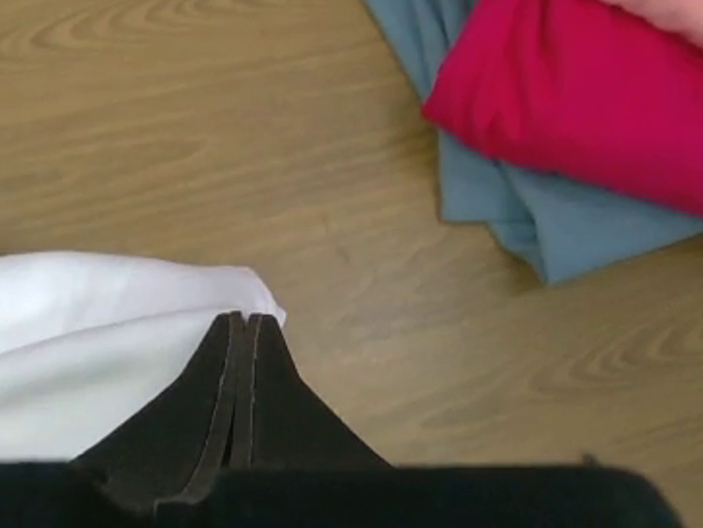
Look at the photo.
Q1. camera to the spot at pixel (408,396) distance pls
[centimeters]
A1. ~38.5 cm.

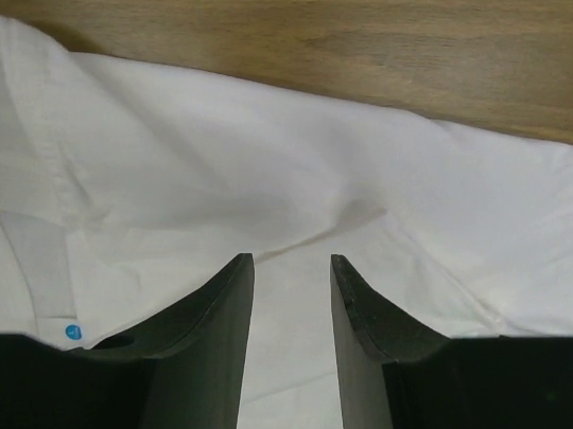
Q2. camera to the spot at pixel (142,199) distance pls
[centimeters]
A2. ~19.5 cm.

